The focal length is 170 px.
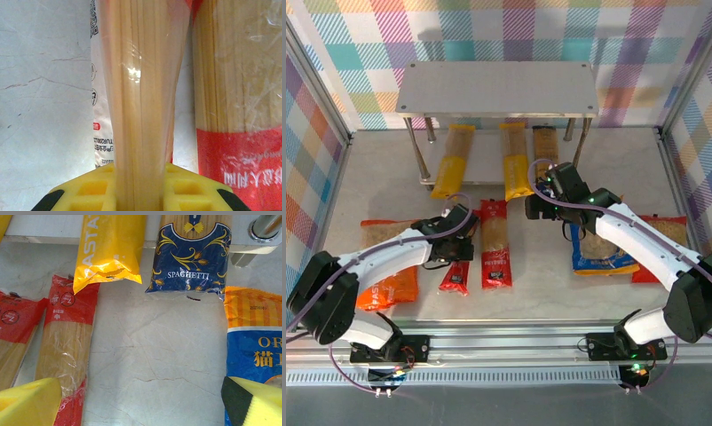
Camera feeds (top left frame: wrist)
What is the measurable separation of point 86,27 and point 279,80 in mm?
143

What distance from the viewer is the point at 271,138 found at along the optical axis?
0.387ft

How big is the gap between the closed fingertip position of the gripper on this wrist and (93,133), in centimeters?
6.0

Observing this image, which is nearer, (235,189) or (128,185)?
(128,185)

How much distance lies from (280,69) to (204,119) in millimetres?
60

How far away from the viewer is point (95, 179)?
0.070 meters

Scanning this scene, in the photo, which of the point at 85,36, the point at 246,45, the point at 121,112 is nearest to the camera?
the point at 121,112

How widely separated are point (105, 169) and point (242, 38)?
11.2cm

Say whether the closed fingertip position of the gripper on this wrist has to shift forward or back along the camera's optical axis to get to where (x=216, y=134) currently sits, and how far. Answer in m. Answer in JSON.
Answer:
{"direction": "forward", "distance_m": 0.029}

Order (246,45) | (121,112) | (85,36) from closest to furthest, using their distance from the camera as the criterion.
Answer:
(121,112)
(246,45)
(85,36)

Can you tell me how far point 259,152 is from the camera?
11.9 centimetres

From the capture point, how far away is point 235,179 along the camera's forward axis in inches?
4.80

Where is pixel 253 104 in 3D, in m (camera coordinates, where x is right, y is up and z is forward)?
(0.077, 0.001, 0.114)

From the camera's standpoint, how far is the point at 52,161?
13.8 centimetres

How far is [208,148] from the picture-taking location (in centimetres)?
12.8

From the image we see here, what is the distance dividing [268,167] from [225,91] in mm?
63

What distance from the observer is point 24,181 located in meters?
0.137

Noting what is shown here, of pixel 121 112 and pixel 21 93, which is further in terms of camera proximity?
pixel 21 93

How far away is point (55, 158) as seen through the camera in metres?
0.138

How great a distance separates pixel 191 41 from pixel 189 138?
0.080 m

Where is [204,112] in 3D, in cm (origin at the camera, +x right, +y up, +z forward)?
(4.8, -0.5, 12.5)

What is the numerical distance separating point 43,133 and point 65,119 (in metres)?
0.021

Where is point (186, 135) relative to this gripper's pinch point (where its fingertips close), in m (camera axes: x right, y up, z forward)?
(0.040, 0.010, 0.053)

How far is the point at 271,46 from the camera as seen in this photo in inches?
4.41

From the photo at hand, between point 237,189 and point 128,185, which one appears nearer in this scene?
point 128,185

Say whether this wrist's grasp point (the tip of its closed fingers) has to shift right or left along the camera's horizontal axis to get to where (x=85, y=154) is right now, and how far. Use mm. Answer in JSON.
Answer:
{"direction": "left", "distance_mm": 44}

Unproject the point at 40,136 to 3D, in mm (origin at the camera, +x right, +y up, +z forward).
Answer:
(-77, -24, 135)
